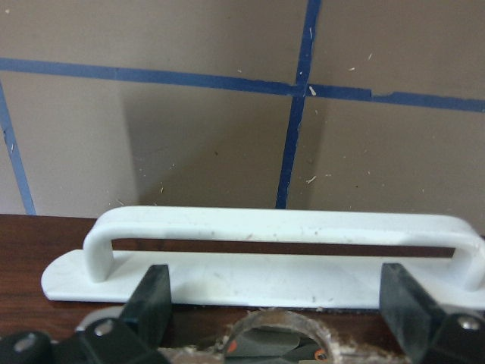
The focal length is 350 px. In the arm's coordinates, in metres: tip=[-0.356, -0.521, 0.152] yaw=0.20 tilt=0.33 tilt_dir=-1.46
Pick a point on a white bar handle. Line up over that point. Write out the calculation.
White bar handle: pixel (280, 228)
Where the gripper would land: (270, 134)
Error right in the image ~ 0.003 m
Error up in the image ~ 0.024 m (measured parallel to the ground, though from here the point appears below the landing spot)
Image right, in the arm's axes = (cos(yaw), sin(yaw)) = (cos(0.20), sin(0.20)) = (0.980, 0.199)
Image up, in the arm's axes = (-sin(yaw), cos(yaw)) = (-0.199, 0.980)
Move = error right * image right + error up * image up = 0.003 * (0.980, 0.199) + 0.024 * (-0.199, 0.980) = (-0.002, 0.024) m
Target = tip + move = (-0.356, -0.521) + (-0.002, 0.024) = (-0.358, -0.497) m
Length of the move = sqrt((-0.002)**2 + 0.024**2) = 0.024 m
Already lined up (within 0.02 m)? 0.024 >= 0.02, so no
